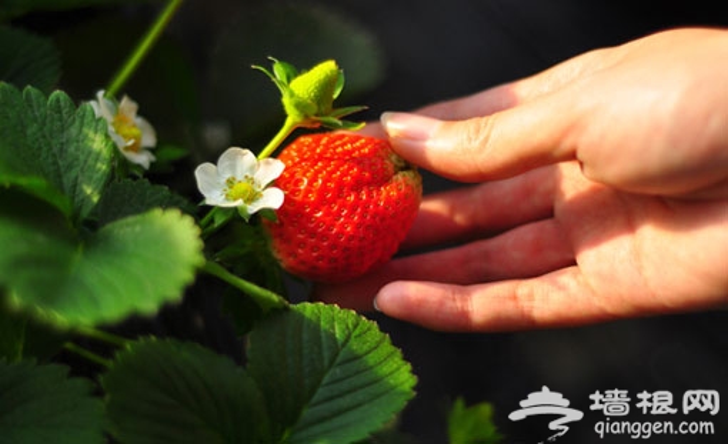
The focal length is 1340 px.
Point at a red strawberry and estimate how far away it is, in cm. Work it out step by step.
Pixel: (341, 206)
Edges: (289, 270), (390, 147)
Apparent size = sqrt((390 - 289)^2 + (270 - 147)^2) = 159 px
True size: about 4.8 cm
Depth = focal length * true size / apparent size = 1340 * 4.8 / 159 = 40.5 cm
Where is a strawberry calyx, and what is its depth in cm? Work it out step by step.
Pixel: (311, 94)
Edges: (253, 66), (360, 127)
Apparent size = sqrt((360 - 253)^2 + (127 - 66)^2) = 123 px
True size: about 3.5 cm
Depth = focal length * true size / apparent size = 1340 * 3.5 / 123 = 38.1 cm
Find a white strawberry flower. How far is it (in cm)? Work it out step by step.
Pixel: (240, 182)
Edges: (194, 176), (281, 190)
Apparent size = sqrt((281 - 194)^2 + (190 - 176)^2) = 88 px
True size: about 2.6 cm
Depth = focal length * true size / apparent size = 1340 * 2.6 / 88 = 39.6 cm
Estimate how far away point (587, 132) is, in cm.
39.5
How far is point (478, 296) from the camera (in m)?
0.449
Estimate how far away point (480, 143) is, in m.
0.414
